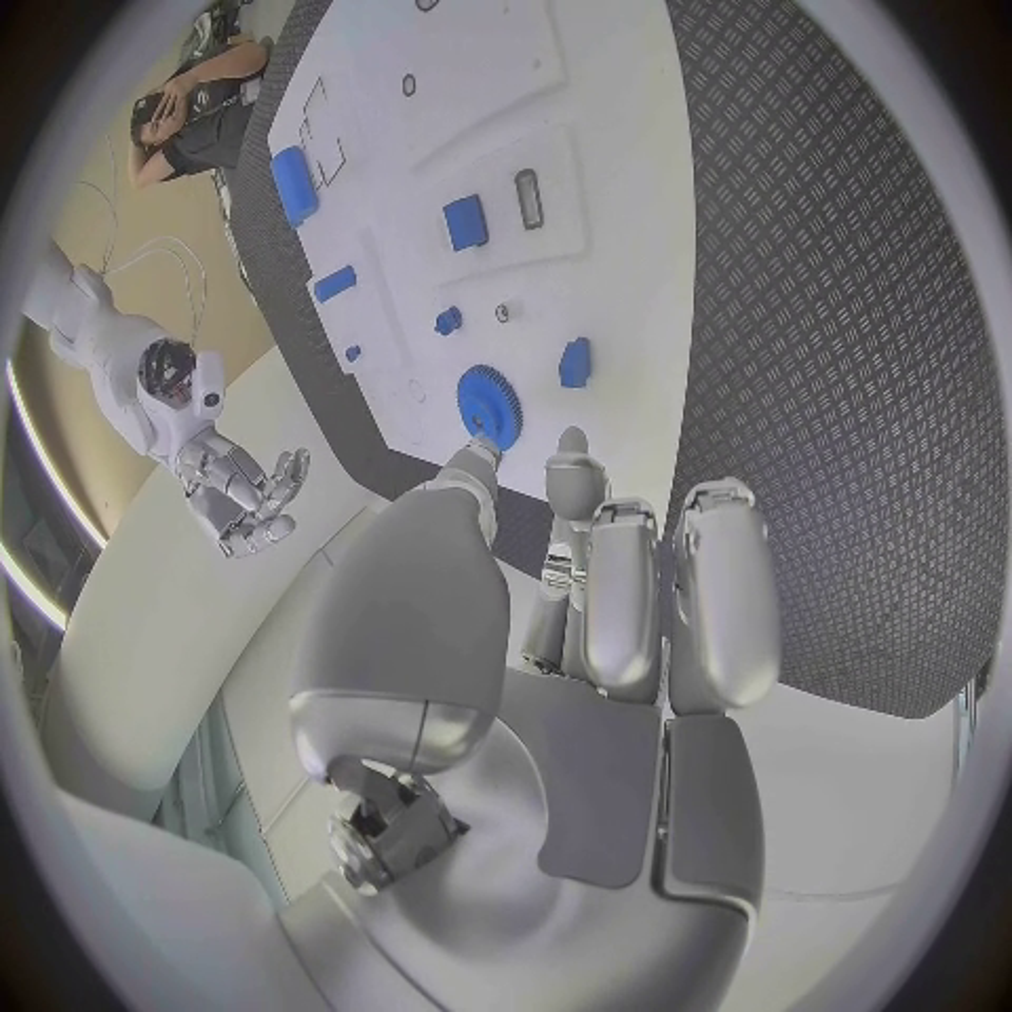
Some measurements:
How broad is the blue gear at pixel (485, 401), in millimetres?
around 58 millimetres
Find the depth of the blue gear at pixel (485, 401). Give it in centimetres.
around 20.8 centimetres
